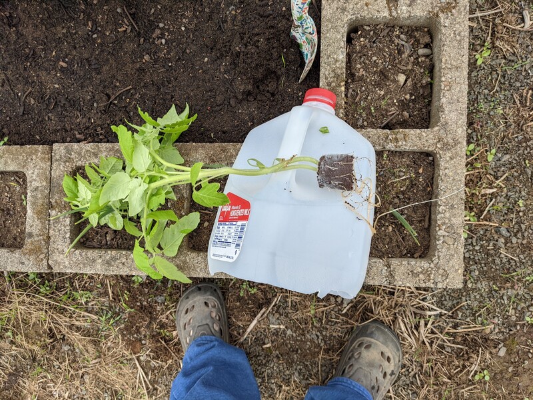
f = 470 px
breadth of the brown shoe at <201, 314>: 118 mm
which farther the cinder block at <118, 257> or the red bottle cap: The cinder block
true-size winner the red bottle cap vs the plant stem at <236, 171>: The plant stem
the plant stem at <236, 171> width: 6 mm
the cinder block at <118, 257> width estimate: 201 mm
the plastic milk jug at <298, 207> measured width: 189 mm
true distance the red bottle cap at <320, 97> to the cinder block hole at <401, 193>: 195 mm
